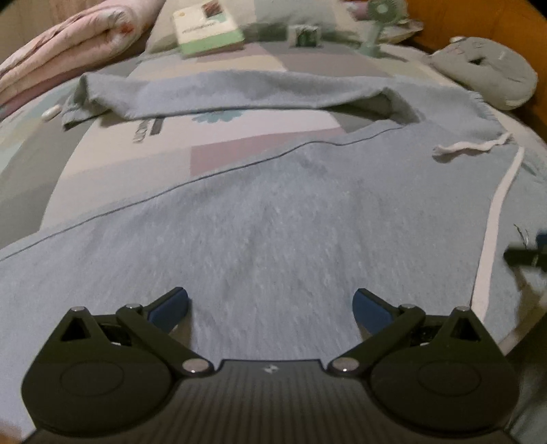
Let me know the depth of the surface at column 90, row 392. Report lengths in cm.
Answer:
3.9
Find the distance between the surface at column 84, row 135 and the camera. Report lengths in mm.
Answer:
286
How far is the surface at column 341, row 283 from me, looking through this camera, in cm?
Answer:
15.3
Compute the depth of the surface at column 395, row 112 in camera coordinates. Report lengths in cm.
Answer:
27.4
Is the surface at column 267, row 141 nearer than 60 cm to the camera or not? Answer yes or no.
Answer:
yes
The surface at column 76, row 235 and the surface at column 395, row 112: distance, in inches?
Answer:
14.9
